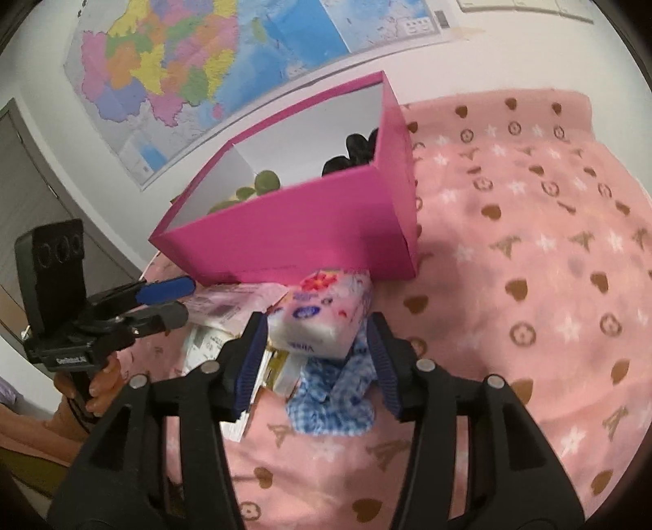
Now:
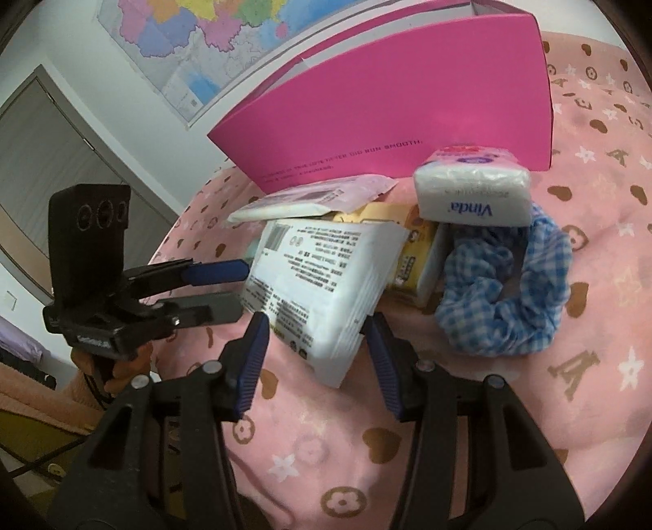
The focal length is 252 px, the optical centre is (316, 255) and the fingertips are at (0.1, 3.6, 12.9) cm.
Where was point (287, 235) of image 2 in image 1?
[205, 339]
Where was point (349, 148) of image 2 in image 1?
[250, 267]
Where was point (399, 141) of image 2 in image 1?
[283, 265]
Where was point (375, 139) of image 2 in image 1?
[265, 262]
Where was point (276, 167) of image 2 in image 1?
[203, 270]
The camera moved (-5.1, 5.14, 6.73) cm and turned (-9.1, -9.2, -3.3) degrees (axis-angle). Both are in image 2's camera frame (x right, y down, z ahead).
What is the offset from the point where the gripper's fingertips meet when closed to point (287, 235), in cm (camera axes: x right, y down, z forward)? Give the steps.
Match in image 1: (205, 339)
Lens distortion: too large to triangulate
Depth ≈ 16.5 cm
Right of the camera = (x − centre x) × depth / focal length = (287 − 316) × 16.5 / 252 = -1.9 cm
Down from the camera = (y − centre y) × depth / focal length = (235 − 255) × 16.5 / 252 = -1.3 cm
Offset = (right, down, depth) − fingertips = (-1.9, -1.3, 16.5) − (0.1, 3.6, 12.9) = (-2.0, -4.9, 3.6) cm
Between the fingers? no
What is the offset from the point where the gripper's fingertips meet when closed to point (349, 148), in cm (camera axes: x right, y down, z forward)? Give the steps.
Match in image 1: (250, 267)
Lens distortion: too large to triangulate
Depth ≈ 17.8 cm
Right of the camera ≈ 2.6 cm
Down from the camera ≈ -8.1 cm
Offset = (right, down, depth) − fingertips = (2.6, -8.1, 17.8) − (0.1, 3.6, 12.9) = (2.5, -11.7, 4.9) cm
Between the fingers? no
